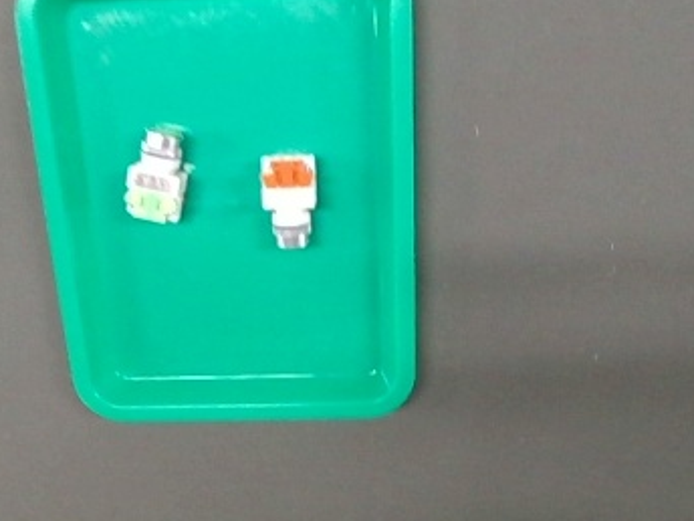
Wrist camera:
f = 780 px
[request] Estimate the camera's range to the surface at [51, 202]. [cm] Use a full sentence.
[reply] The camera is separated from the surface at [51, 202] by 56.1 centimetres.
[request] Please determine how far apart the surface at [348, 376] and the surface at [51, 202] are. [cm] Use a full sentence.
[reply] The surface at [348, 376] and the surface at [51, 202] are 25.8 centimetres apart.
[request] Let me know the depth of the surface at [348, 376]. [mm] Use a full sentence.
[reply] From the viewpoint of this photo, the surface at [348, 376] is 614 millimetres away.
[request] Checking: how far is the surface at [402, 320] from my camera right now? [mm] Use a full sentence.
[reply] In camera coordinates, the surface at [402, 320] has a depth of 581 millimetres.
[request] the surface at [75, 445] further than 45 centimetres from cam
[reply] yes
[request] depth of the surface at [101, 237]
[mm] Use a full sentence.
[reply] The z-distance from the camera to the surface at [101, 237] is 591 millimetres.
